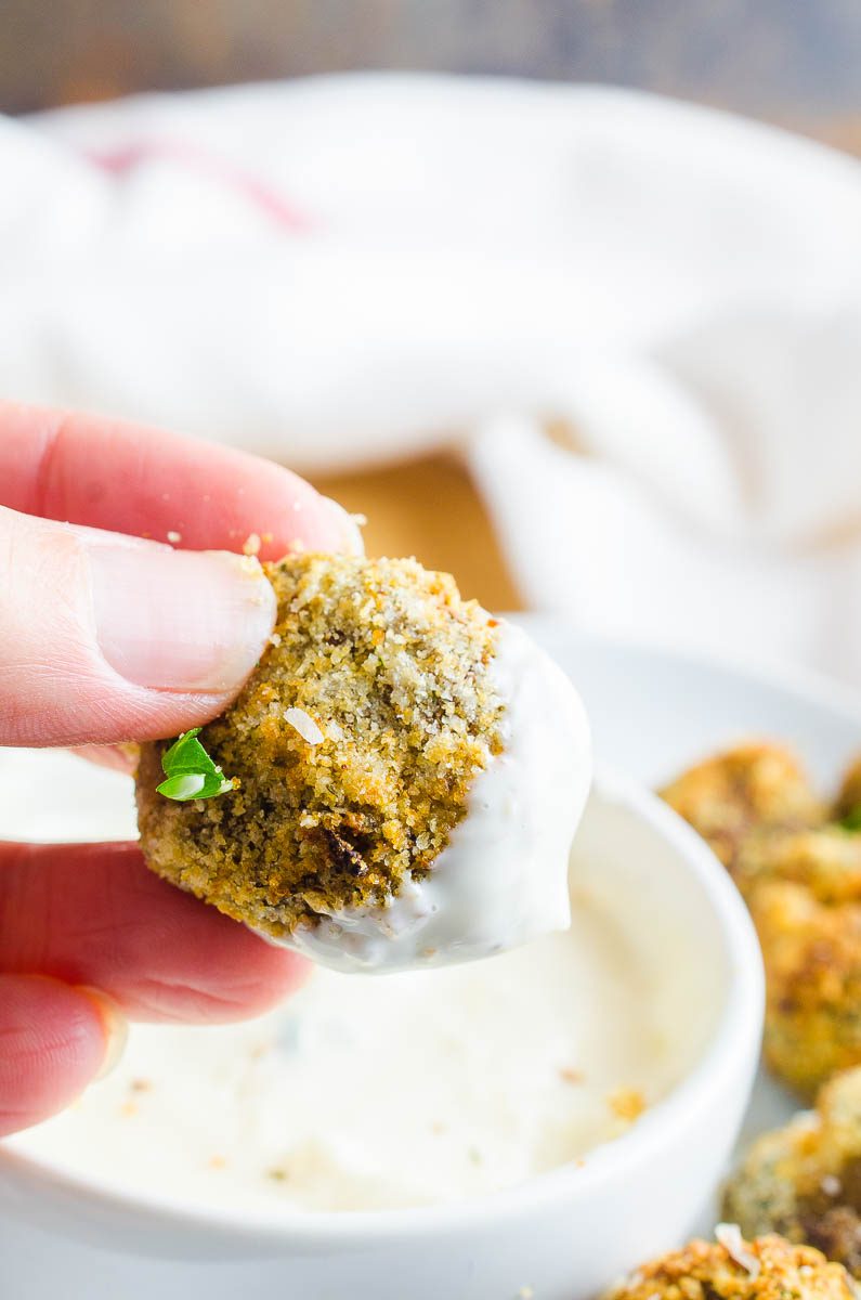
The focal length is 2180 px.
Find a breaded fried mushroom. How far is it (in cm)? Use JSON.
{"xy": [379, 774], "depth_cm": 17.8}
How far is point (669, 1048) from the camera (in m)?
0.23
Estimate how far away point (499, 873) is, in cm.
18.1
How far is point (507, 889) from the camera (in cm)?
18.2
